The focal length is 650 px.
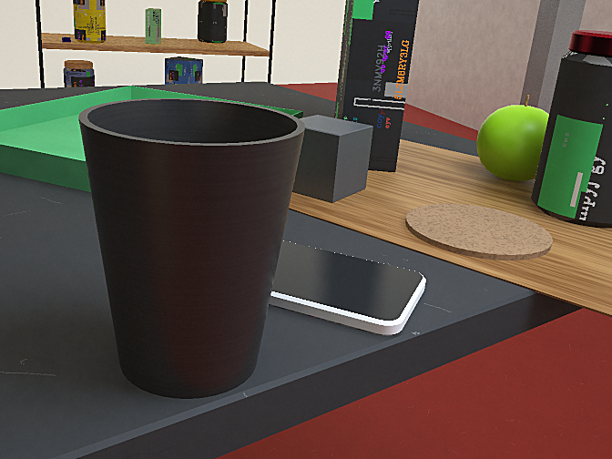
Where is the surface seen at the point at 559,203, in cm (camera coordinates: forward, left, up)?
(49.7, -19.1, 2.0)

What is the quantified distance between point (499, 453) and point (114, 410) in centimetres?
126.3

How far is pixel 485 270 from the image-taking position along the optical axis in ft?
1.313

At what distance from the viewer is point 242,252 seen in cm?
23.3

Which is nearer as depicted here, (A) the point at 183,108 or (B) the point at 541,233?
(A) the point at 183,108

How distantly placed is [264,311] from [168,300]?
0.045 metres

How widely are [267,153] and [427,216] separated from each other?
27.5cm

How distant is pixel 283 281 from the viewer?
13.53 inches

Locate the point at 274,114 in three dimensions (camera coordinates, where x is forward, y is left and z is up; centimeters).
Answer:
(27.0, 1.3, 4.8)

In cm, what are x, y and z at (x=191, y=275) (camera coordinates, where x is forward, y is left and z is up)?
(22.9, 4.1, -1.6)

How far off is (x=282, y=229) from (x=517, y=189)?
0.379 metres

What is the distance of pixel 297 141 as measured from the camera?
0.234 meters

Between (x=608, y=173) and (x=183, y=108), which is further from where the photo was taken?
(x=608, y=173)

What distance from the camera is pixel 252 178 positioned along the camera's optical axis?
0.722 feet

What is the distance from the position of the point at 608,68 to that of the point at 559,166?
76 mm

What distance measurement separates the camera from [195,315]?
237 mm

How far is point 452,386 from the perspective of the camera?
1.561 metres

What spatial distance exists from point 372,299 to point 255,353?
0.086m

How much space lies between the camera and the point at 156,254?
225mm

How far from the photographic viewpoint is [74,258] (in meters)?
0.368
